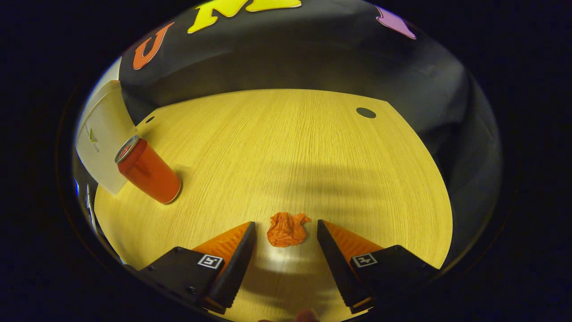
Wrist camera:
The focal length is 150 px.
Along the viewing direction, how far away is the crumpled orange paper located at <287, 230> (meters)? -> Close to 0.136 m.
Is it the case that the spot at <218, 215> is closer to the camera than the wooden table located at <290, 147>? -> Yes
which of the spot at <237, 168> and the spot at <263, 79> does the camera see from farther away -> The spot at <263, 79>.
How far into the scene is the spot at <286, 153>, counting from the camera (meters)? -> Looks like 0.224 m.
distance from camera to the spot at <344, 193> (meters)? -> About 0.176 m.
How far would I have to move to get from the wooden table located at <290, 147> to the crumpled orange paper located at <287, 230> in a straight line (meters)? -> It's about 0.146 m.
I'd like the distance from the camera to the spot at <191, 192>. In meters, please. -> I'd say 0.180 m.
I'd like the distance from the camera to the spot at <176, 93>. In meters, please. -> Estimated at 0.389 m.
